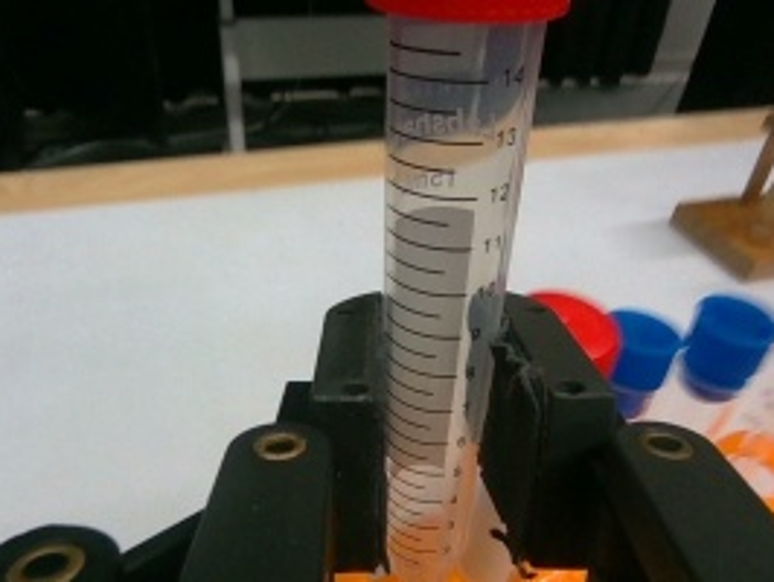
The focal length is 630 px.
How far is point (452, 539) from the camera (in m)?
0.120
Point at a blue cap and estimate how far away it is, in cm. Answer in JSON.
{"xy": [731, 333], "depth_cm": 13.0}
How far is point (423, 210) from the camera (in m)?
0.074
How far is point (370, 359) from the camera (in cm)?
7.9
